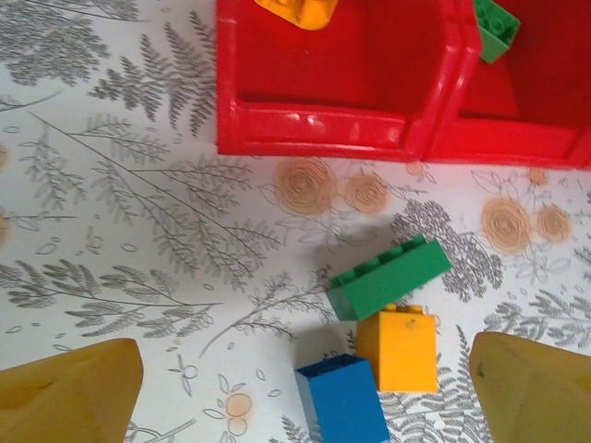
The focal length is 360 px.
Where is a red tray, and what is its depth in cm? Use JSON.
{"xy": [314, 129], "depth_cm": 19.4}
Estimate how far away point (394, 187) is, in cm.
24.1
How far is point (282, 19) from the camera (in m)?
0.251
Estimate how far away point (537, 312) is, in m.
0.241
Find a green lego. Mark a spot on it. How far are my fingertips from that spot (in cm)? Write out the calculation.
Where the fingertips would meet: at (305, 353), depth ~ 9.4 cm
Green lego: at (389, 277), depth ~ 18.9 cm
Ahead = object depth - fingertip depth = 18.9 - 9.4 = 9.5 cm
Right of the fingertips ~ 4.6 cm
Down from the fingertips ~ -0.5 cm
Straight-line distance = sqrt(ahead**2 + right**2 + down**2) = sqrt(9.5**2 + 4.6**2 + (-0.5)**2) = 10.6 cm
